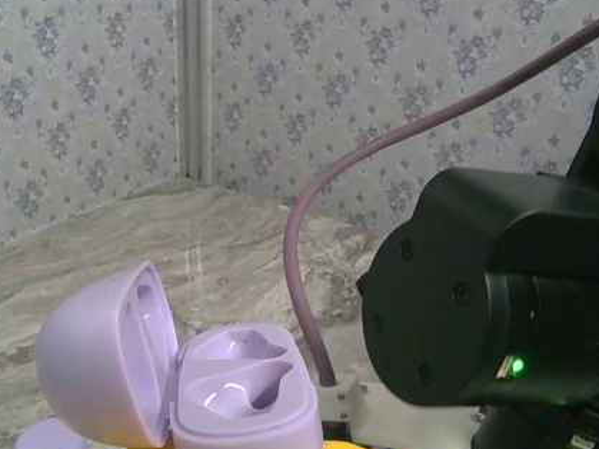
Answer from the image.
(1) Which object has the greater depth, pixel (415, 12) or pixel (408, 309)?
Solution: pixel (415, 12)
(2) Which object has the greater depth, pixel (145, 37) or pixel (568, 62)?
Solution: pixel (145, 37)
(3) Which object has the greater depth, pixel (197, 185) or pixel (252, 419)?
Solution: pixel (197, 185)
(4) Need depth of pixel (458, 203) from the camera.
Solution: around 163 mm
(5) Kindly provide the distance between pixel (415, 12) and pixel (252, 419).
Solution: around 734 mm
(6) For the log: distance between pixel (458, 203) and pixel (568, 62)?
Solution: around 586 mm
